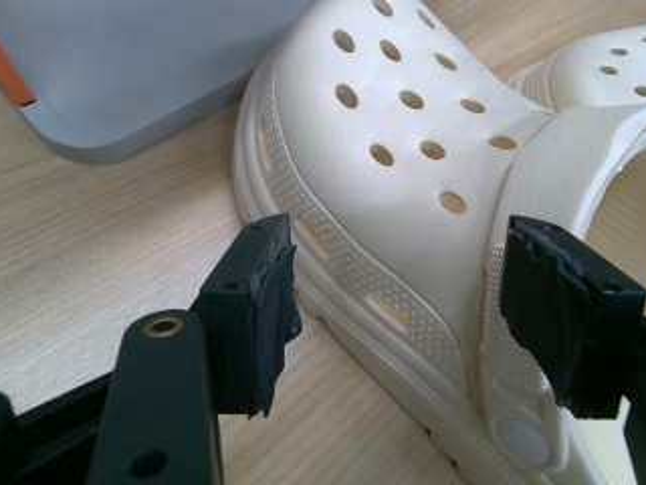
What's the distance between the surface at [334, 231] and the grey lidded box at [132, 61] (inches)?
5
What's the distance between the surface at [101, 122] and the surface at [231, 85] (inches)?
2
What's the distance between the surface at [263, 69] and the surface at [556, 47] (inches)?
8
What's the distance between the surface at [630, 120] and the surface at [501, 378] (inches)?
3
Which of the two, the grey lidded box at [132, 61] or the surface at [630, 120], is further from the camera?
grey lidded box at [132, 61]
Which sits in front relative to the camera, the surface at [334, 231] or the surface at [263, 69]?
surface at [334, 231]
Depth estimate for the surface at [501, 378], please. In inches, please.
5
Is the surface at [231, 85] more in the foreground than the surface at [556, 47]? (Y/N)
Y
